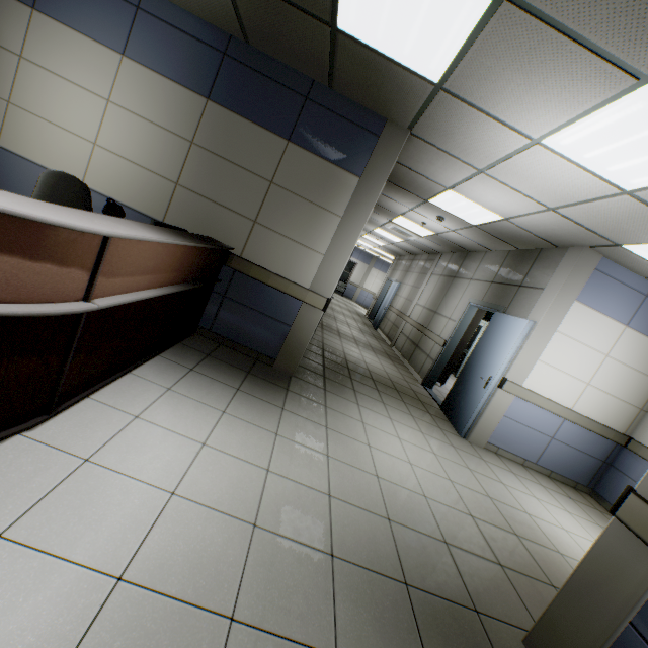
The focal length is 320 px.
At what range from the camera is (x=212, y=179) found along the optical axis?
3844mm

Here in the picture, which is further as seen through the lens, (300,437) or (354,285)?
(354,285)

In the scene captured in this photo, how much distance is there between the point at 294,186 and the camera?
3.87 meters

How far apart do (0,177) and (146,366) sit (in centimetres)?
315

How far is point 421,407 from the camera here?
5.67 meters

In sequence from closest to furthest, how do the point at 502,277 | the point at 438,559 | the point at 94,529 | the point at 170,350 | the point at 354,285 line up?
the point at 94,529 < the point at 438,559 < the point at 170,350 < the point at 502,277 < the point at 354,285

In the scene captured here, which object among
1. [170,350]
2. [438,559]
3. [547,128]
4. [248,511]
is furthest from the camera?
[170,350]

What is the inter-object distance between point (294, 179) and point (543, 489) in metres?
5.38

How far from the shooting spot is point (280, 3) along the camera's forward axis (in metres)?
2.71

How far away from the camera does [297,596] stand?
1604mm

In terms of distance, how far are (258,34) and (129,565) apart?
441cm

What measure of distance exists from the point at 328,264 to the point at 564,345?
3772mm

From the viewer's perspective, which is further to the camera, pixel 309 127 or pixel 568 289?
pixel 568 289

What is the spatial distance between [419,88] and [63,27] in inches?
154

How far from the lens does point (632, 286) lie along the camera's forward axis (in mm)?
4672

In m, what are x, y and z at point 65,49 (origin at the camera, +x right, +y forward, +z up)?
(-2.84, 3.56, 3.02)

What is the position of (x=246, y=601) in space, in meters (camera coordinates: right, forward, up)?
(-0.35, 1.48, -1.27)

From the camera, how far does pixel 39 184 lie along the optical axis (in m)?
3.13

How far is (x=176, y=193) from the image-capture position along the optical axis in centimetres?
387

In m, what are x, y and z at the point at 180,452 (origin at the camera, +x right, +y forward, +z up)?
(-0.95, 2.15, -0.85)

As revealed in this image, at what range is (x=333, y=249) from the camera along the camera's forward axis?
3.99m

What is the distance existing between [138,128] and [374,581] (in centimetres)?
483
